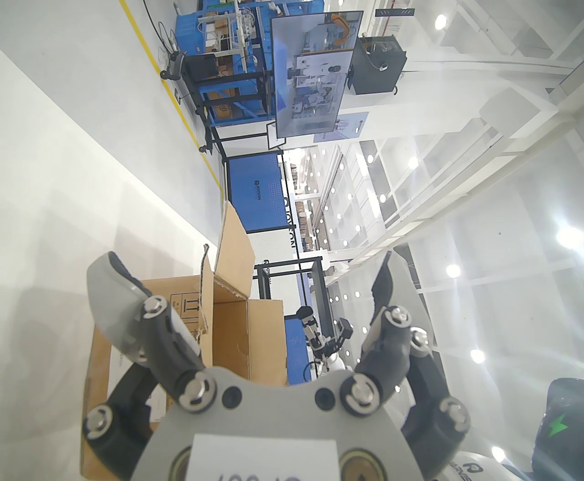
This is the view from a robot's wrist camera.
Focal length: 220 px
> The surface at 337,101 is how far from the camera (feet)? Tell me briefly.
8.5 ft or so.
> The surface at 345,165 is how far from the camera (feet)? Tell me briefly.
18.8 ft or so.
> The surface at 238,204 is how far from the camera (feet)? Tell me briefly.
12.1 ft or so.
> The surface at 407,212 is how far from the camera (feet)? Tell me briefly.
15.3 ft or so.
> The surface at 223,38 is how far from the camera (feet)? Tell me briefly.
7.6 ft or so.
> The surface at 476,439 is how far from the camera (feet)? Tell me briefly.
12.6 ft or so.
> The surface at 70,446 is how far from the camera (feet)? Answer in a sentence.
Its depth is about 0.6 ft.
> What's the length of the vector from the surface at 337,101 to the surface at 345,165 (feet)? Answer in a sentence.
It's about 10.9 ft.
